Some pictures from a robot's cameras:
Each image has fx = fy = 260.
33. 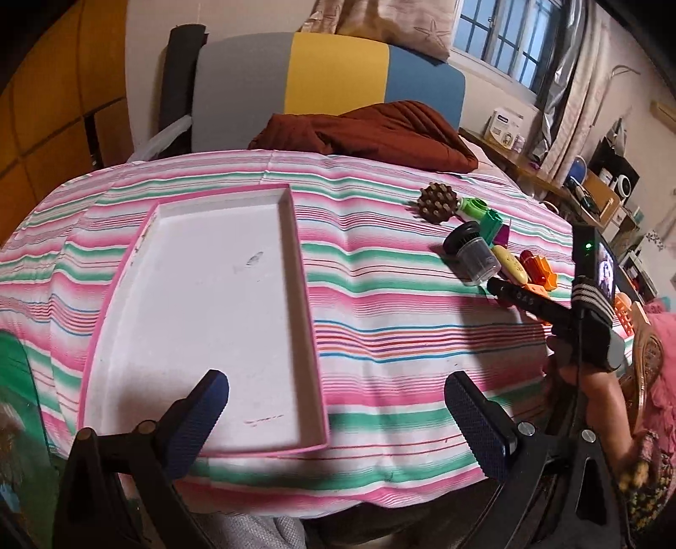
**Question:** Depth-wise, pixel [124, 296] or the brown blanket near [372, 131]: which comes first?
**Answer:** pixel [124, 296]

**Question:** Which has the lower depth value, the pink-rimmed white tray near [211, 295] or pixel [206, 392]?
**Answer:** pixel [206, 392]

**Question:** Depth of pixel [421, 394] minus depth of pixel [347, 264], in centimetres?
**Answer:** -9.3 cm

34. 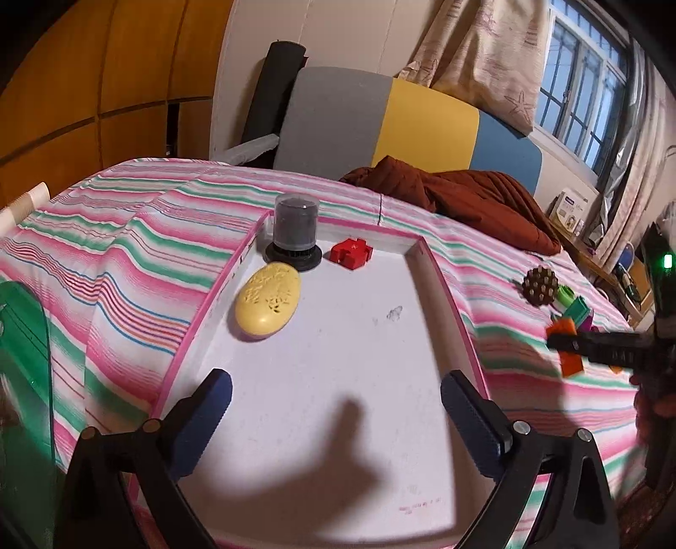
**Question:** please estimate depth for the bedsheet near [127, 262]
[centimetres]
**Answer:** 19.8 cm

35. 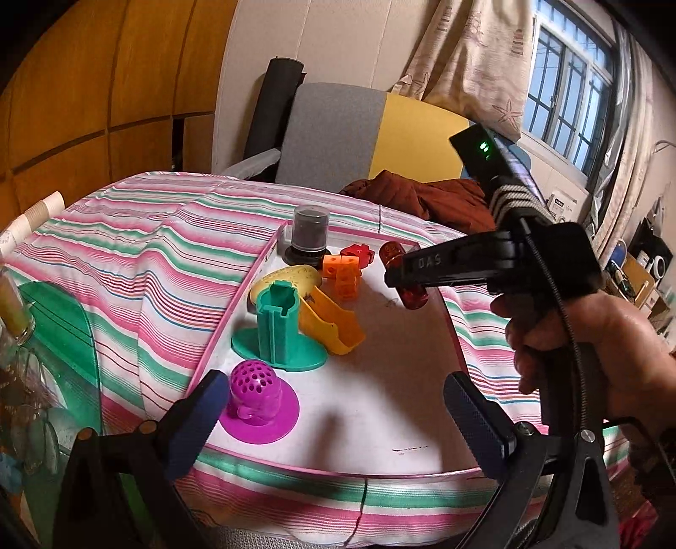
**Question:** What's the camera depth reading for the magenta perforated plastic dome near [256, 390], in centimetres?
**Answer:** 13.2 cm

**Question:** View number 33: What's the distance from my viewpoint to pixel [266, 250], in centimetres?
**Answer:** 26.7 cm

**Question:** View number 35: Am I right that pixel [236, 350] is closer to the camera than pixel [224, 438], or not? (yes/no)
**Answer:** no

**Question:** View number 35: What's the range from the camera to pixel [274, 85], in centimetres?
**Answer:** 86.6 cm

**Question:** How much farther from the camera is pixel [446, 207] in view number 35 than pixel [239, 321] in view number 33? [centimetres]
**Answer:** 33.3 cm

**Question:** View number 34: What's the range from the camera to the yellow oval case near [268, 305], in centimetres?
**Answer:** 17.3 cm

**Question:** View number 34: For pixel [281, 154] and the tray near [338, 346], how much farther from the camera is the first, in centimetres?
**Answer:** 72.3 cm

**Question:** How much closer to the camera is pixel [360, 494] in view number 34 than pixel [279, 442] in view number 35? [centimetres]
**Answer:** 3.3 cm

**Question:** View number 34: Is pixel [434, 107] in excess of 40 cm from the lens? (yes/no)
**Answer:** yes

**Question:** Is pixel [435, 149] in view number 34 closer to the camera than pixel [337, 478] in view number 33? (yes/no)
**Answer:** no

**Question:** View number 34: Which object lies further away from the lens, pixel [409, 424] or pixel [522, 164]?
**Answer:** pixel [522, 164]

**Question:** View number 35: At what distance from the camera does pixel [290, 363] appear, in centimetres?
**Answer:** 19.1 cm

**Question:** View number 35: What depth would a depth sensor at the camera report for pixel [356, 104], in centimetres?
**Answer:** 85.2 cm

